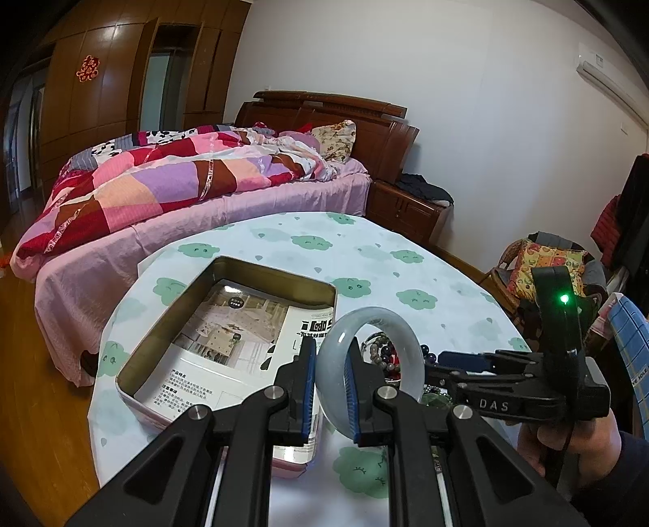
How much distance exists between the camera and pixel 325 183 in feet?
4.477

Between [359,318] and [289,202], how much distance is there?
109.0cm

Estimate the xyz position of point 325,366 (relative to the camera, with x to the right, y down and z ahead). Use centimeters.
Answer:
(-0.1, 3.7, 10.2)

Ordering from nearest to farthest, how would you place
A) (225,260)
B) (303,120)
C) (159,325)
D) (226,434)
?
(226,434) < (159,325) < (225,260) < (303,120)

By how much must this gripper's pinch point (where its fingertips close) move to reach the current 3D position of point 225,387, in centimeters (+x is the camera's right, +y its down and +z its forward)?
(-8.9, 6.0, 6.1)

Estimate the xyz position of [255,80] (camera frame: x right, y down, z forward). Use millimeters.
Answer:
(-891, -2461, 2269)

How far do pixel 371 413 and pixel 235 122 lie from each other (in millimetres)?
3177

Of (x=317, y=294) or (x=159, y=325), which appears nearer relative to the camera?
(x=159, y=325)

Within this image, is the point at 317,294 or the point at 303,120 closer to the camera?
the point at 317,294

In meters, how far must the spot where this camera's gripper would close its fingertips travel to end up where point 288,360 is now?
0.121

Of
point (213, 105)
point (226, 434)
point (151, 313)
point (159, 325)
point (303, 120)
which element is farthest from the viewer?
point (213, 105)

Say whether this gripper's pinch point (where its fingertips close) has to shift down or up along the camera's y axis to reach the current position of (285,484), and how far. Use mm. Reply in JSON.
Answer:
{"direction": "down", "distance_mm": 117}

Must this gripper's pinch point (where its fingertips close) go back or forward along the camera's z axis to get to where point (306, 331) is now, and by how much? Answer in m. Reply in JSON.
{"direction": "forward", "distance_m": 0.140}

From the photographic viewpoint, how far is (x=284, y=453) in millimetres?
155

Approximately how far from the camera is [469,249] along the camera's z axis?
1.755m

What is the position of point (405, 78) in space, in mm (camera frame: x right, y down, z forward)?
(630, -1624, 1450)

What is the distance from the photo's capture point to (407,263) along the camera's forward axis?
44.2 centimetres

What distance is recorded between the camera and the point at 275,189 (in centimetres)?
109.7

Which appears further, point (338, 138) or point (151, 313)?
point (338, 138)

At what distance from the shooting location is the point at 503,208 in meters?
1.466

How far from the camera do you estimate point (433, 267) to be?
1.483 feet

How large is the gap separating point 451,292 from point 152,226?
0.845m

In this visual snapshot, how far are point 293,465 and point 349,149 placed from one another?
1869mm

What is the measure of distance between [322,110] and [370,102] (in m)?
0.451

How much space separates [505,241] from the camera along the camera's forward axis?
1.544m

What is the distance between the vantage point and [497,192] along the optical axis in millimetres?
1454

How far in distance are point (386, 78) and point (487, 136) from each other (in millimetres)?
946
